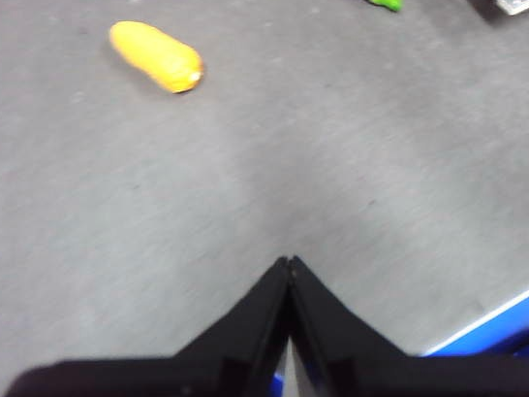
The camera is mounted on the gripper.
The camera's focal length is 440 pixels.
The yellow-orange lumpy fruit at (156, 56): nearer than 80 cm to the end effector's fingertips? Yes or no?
yes

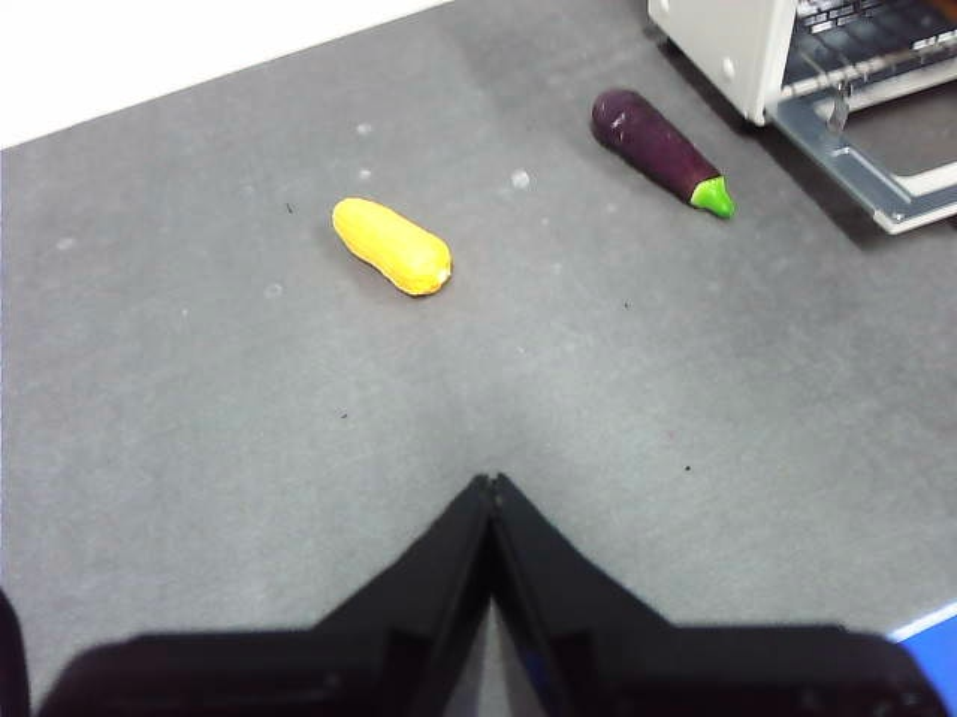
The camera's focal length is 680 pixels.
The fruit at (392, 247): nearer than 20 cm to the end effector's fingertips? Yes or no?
no

